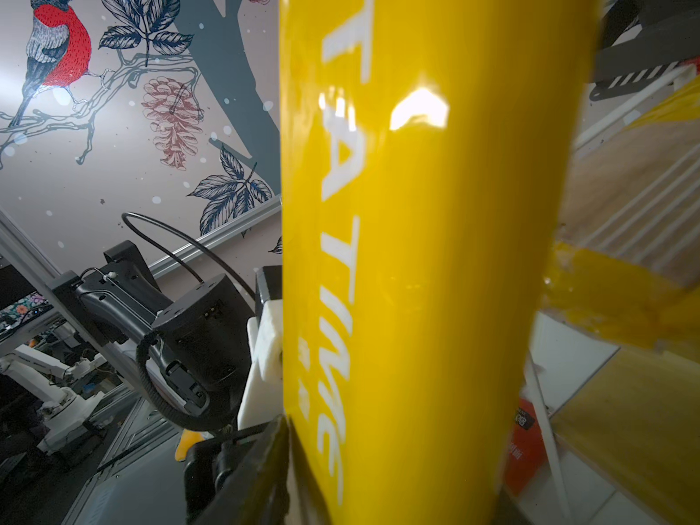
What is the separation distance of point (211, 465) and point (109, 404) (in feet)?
4.22

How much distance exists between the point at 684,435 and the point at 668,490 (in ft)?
0.14

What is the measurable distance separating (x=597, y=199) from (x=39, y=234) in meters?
0.90

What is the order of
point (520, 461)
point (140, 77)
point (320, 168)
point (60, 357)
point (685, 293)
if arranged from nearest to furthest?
point (320, 168)
point (685, 293)
point (520, 461)
point (140, 77)
point (60, 357)

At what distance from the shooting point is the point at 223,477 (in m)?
0.14

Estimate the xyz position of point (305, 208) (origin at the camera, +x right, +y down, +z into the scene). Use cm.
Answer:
(-1.0, -1.2, 6.9)

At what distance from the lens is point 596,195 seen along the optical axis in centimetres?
12.7

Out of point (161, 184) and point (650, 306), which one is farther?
point (161, 184)

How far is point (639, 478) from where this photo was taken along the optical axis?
0.638ft

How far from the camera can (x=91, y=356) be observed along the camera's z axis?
1082 mm

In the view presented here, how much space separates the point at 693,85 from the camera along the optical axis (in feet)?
0.55

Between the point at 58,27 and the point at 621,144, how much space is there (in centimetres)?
85.7

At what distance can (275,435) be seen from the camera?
85mm

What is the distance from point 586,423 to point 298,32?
0.31 metres

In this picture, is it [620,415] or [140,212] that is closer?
[620,415]

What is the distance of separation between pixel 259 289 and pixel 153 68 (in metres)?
0.70

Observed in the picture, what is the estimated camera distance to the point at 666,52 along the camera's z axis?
0.890 feet

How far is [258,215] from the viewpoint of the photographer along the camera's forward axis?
70.2cm

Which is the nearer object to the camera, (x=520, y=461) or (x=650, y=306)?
(x=650, y=306)

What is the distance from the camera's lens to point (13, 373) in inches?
40.00

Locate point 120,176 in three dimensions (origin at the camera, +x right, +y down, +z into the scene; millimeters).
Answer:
(-479, -168, 640)

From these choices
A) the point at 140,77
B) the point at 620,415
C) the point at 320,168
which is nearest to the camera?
the point at 320,168

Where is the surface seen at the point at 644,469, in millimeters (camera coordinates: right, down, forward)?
(203, 133, 196)
